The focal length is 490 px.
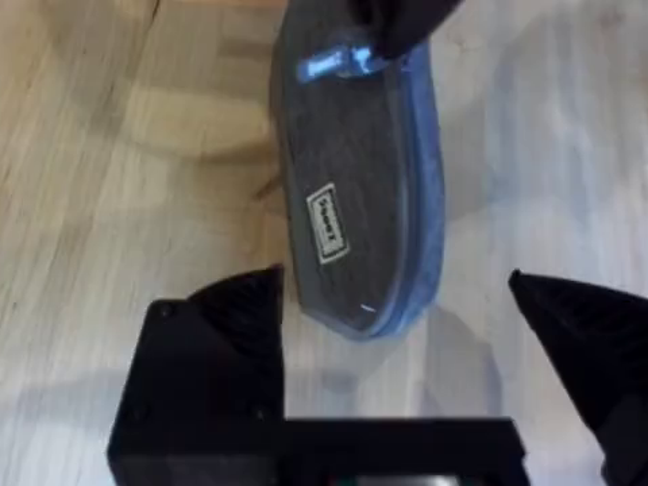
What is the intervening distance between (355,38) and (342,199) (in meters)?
0.067

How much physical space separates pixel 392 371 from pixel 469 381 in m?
0.044

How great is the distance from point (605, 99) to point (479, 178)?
0.124m

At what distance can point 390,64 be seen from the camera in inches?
8.08

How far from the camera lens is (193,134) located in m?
0.296

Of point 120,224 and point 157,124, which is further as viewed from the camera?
point 157,124

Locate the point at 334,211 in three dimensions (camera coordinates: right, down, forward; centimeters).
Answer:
(0.4, -1.5, 22.8)

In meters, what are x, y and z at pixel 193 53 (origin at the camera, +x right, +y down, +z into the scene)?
(-0.085, -0.123, 0.316)

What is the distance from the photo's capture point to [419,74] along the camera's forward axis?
0.206m

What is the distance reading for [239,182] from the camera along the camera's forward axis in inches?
11.46

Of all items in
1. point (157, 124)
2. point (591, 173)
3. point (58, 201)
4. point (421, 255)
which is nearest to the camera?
point (421, 255)

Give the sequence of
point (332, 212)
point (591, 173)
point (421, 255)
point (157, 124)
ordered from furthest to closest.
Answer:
point (591, 173) > point (157, 124) > point (332, 212) > point (421, 255)

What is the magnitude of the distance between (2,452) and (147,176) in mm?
159

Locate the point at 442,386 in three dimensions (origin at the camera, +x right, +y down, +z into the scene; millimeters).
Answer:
(65, 79, 275)

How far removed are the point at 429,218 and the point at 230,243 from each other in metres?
0.121

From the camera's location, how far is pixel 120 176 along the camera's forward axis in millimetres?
279

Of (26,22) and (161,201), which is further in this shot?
(26,22)

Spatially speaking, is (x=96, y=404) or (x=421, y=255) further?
(x=96, y=404)

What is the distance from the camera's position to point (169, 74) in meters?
0.307

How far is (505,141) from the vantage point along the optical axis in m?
0.338

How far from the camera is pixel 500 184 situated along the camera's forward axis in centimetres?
32.6

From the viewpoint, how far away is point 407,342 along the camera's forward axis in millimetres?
280

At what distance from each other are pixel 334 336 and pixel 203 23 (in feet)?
0.730
